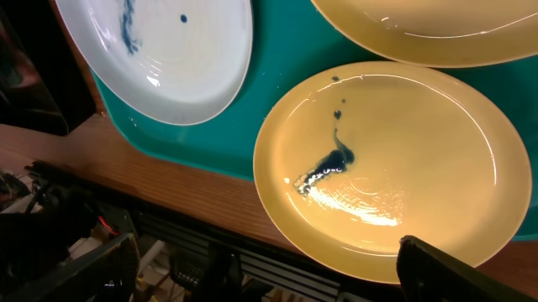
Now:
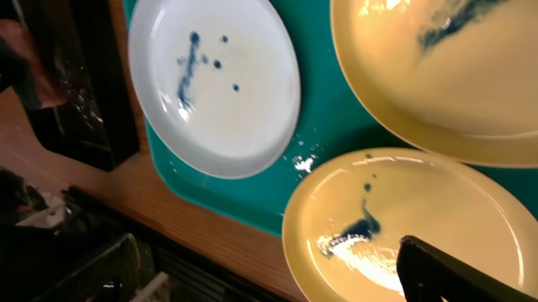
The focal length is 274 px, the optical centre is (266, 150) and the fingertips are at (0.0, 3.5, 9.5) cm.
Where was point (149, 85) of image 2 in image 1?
[88, 30]
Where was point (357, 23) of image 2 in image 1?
out of view
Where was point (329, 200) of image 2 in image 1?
[297, 134]
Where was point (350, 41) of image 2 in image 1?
out of view
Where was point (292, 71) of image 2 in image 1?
out of view
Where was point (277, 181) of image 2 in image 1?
[243, 122]
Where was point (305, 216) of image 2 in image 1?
[275, 156]
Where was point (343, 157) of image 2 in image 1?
[307, 83]
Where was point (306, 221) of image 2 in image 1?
[277, 160]
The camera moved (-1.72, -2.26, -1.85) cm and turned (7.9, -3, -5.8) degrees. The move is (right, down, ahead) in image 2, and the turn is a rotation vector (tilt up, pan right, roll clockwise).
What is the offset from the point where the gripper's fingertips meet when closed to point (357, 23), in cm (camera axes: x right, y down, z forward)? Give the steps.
Match in image 1: out of view, so can't triangulate
Depth ≈ 17.3 cm
Right of the camera = (x - centre x) * depth / focal length = (357 - 266) * 17.3 / 274 = 5.7 cm
Down from the camera = (y - centre y) * depth / focal length = (23 - 150) * 17.3 / 274 = -8.0 cm
Offset = (right, down, depth) - fingertips = (5.7, -8.0, 17.3) - (0.0, 3.5, 9.5) = (5.7, -11.5, 7.8) cm
If I closed now, would that point be between the fingertips? no
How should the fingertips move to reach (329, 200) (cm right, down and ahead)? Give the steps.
Match in image 1: (297, 134)
Lens distortion: small
Without the rotation = (297, 134) rotated by (-7.9, 3, 5.8) degrees = (311, 176)
Parallax in y = 176 - 200 = -24 px
Pixels from centre = 176 - 150 = 26 px
Depth = (focal length * move down - pixels from centre * move ahead) / parallax = (274 * (-2.26) - 26 * (-1.85)) / (-24) = (-619.24 - (-48.1)) / (-24) = -571.14 / (-24) = 23.8 cm
Right of the camera = (x - centre x) * depth / focal length = (329 - 266) * 23.8 / 274 = 5.5 cm
Down from the camera = (y - centre y) * depth / focal length = (200 - 150) * 23.8 / 274 = 4.3 cm
Offset = (right, down, depth) - fingertips = (5.5, 4.3, 23.8) - (0.0, 3.5, 9.5) = (5.5, 0.8, 14.3) cm
If I closed now, would that point be between the fingertips? no
